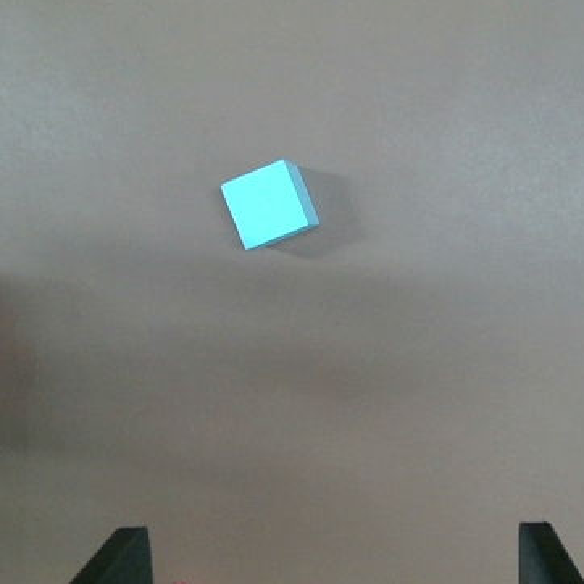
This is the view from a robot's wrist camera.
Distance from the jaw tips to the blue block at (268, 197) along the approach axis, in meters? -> 0.375
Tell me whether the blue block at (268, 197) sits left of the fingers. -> Yes.
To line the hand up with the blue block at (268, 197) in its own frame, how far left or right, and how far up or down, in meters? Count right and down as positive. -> [-0.077, -0.106]
